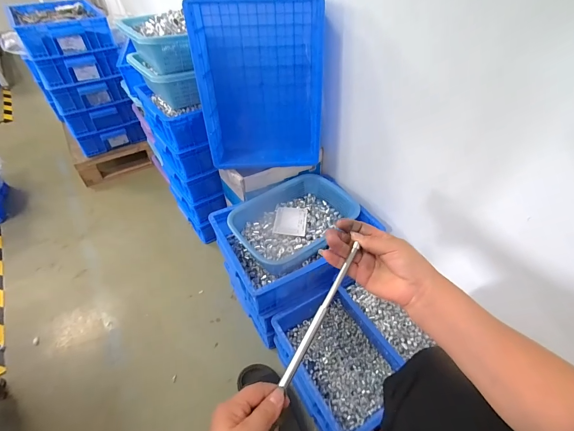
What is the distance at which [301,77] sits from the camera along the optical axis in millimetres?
838

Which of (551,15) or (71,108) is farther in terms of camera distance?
(71,108)

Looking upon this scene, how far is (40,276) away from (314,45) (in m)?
1.186

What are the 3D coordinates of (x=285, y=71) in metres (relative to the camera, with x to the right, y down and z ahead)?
(-0.002, -0.397, 0.834)

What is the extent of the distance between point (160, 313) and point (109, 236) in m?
0.440

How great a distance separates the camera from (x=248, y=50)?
31.55 inches

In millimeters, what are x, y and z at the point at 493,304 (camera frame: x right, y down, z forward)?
(452, 195, 639)

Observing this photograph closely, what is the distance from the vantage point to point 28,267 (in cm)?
109.8

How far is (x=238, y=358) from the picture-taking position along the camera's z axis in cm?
88.1

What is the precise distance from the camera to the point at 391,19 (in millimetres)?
603

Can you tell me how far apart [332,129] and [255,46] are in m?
0.306

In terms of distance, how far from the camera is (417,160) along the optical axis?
69.0 cm

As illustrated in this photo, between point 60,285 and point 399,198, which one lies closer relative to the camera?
point 399,198

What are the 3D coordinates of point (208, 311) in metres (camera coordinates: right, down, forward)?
(-0.254, 0.313, 0.981)

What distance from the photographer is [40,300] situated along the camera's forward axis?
101.5 centimetres

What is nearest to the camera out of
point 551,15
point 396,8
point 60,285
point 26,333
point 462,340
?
point 462,340

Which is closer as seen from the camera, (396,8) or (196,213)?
(396,8)

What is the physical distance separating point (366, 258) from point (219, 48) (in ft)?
2.248

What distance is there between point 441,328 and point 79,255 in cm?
123.1

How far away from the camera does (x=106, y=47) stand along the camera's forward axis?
121.8cm

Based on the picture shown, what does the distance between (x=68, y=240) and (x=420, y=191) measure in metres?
1.244

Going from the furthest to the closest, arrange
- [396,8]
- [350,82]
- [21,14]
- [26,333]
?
[21,14]
[26,333]
[350,82]
[396,8]

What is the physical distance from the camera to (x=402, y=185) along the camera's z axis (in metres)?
0.740
